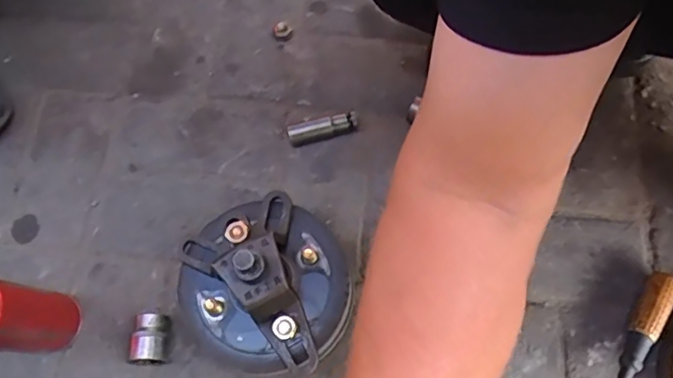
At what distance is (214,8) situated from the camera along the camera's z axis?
2.281ft

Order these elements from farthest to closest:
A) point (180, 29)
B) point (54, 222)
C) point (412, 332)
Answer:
1. point (180, 29)
2. point (54, 222)
3. point (412, 332)

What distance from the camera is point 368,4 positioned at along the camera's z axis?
68.8 centimetres

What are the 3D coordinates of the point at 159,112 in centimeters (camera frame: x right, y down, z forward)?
(-20.8, -9.0, 65.4)

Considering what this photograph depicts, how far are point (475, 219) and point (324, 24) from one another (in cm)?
45.2

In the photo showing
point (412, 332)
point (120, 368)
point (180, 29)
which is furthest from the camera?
point (180, 29)

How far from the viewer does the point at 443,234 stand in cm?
30.4

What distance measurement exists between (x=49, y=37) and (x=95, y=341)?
0.39 metres

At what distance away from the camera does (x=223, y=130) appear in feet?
2.11

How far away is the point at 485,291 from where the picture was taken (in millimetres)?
306

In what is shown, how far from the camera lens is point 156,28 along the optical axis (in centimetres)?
69.7

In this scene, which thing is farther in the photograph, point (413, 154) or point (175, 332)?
point (175, 332)

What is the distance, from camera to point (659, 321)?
1.727 ft

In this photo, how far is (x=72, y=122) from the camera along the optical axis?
0.66 metres

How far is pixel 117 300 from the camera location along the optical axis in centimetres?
58.7

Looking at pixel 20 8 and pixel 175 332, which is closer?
pixel 175 332

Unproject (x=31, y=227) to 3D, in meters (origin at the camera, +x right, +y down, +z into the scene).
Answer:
(-0.341, 0.043, 0.623)

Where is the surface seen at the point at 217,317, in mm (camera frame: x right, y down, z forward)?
(-111, 119, 518)

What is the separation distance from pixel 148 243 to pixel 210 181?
0.09 meters

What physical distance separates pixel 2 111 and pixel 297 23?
0.36 m

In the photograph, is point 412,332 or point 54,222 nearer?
point 412,332

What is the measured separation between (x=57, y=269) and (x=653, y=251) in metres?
0.63

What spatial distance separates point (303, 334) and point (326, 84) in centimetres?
30.3
